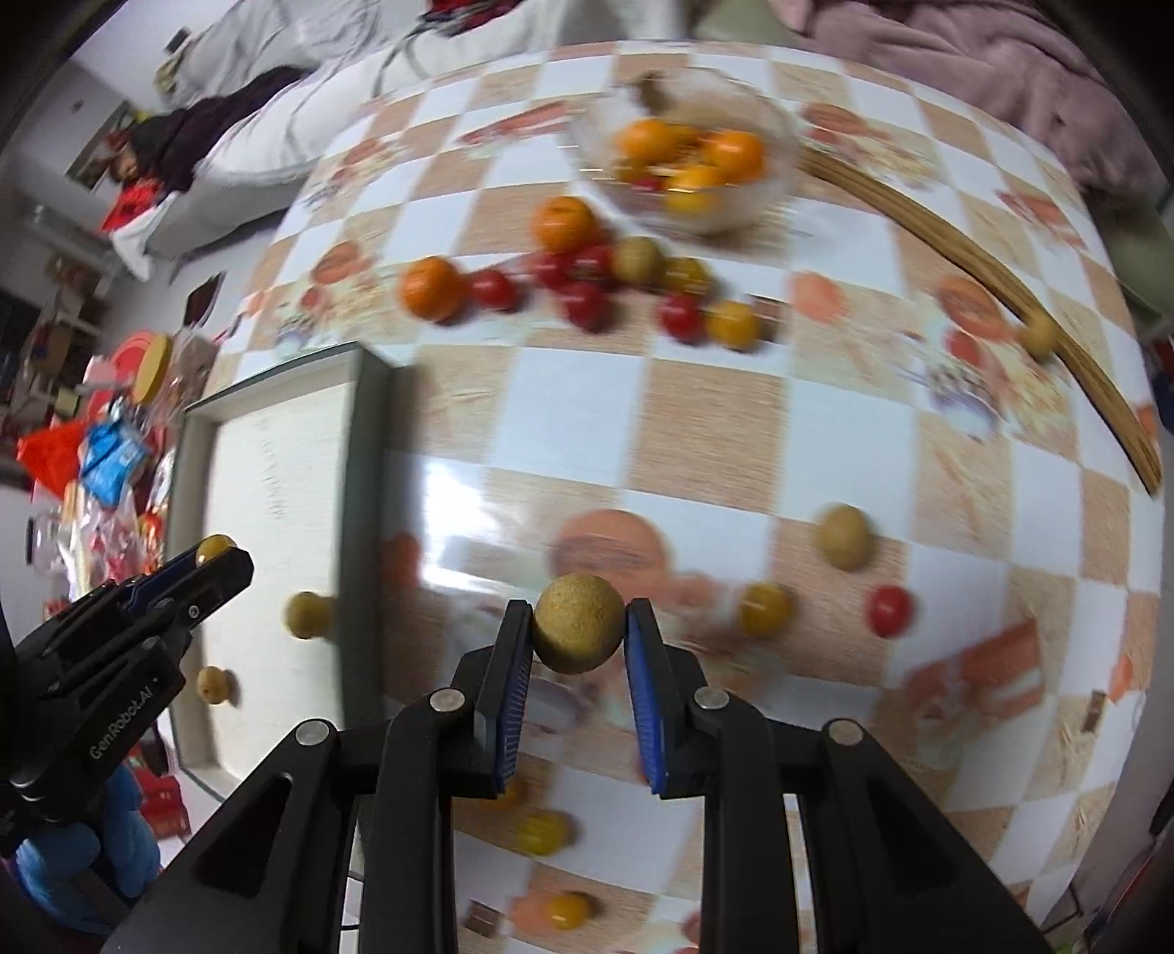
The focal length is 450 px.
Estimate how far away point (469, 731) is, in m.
0.070
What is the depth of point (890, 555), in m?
0.157
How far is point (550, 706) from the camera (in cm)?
18.3
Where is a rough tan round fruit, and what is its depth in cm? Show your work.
Position in the image: (577, 635)
Edges: (578, 575), (578, 674)
Size in pixels = 674 - 575 = 99 px
True size: about 2.6 cm
Distance = focal length * true size / size in pixels = 450 * 2.6 / 99 = 11.8 cm
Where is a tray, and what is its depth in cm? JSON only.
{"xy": [370, 439], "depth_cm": 21.2}
